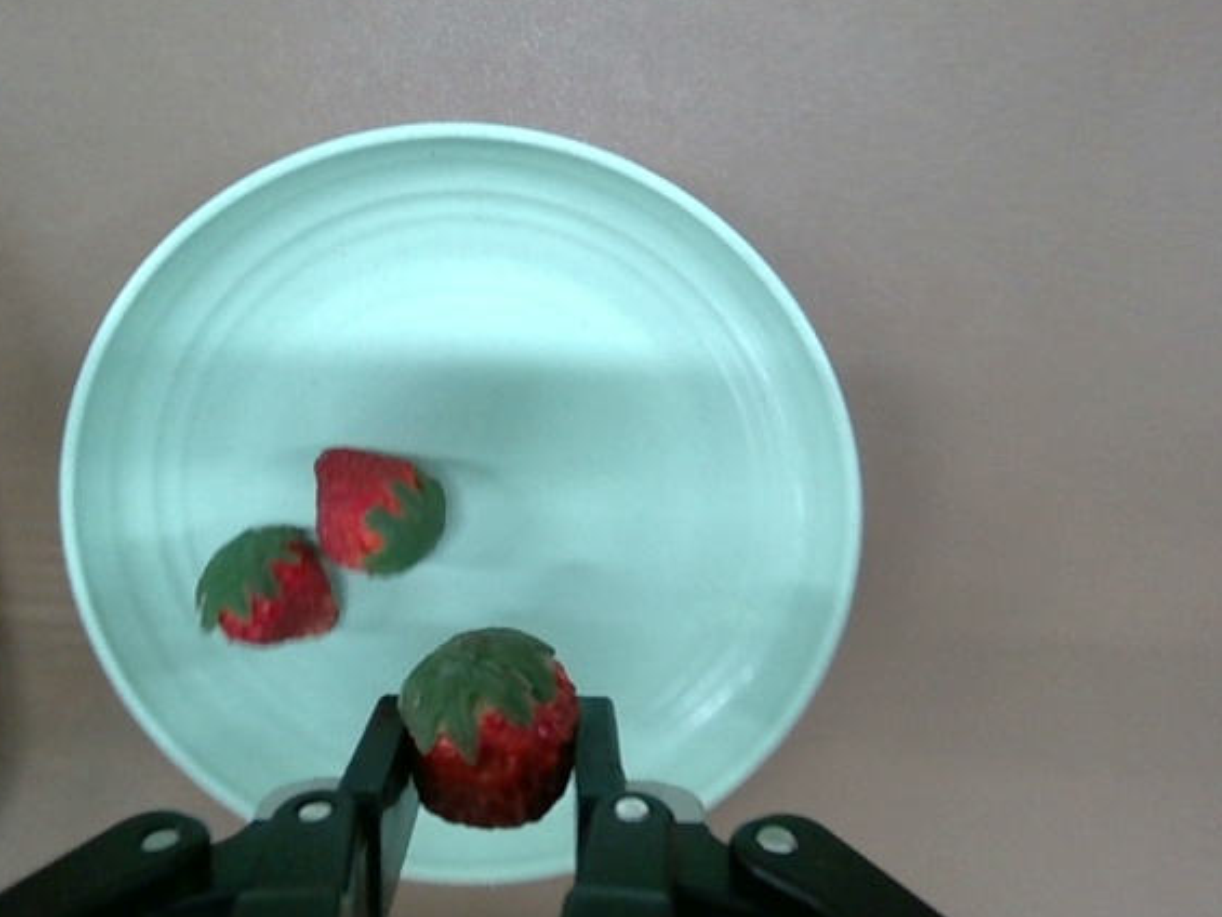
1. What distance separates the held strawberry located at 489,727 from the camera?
13.9 centimetres.
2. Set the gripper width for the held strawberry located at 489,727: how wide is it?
2.9 centimetres, roughly.
